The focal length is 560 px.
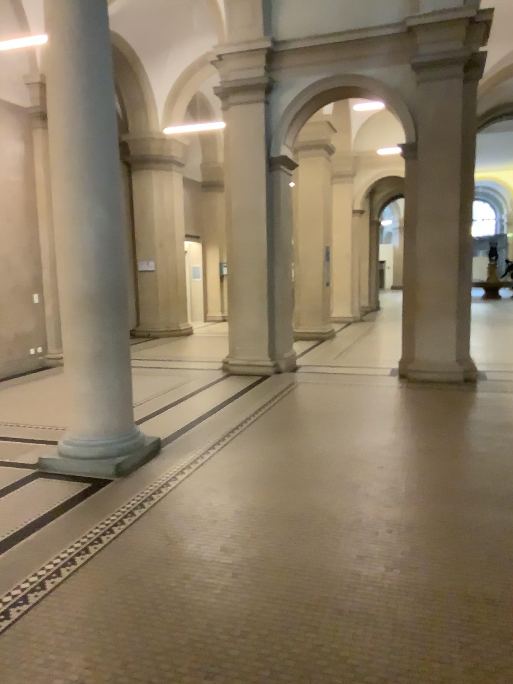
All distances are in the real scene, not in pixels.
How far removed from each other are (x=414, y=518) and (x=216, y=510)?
4.06ft

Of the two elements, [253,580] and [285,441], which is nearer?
[253,580]

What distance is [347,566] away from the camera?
2.92m

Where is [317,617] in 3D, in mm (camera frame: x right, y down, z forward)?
(280, 1266, 2512)

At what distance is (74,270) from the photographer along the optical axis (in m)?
4.37

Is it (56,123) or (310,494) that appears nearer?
(310,494)

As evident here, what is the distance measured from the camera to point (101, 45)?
165 inches

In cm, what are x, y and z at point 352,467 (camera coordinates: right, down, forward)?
(75, 102, 432)

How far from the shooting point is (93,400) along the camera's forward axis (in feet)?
14.7

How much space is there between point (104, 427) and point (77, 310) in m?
0.97

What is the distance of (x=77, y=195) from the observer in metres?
4.28

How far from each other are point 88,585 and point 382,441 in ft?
9.45

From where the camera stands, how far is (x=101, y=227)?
4316mm

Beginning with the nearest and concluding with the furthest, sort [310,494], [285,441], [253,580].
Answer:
[253,580], [310,494], [285,441]

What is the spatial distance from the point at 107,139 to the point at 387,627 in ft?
12.3

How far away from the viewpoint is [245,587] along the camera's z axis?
2.74 m

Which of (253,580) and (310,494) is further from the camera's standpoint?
(310,494)

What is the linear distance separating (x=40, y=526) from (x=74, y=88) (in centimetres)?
312

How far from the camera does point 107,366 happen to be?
175 inches

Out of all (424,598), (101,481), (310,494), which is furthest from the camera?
(101,481)

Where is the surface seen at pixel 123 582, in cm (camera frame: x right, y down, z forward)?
(-66, 124, 281)

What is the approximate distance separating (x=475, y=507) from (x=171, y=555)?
194 cm

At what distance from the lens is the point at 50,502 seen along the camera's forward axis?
379 centimetres
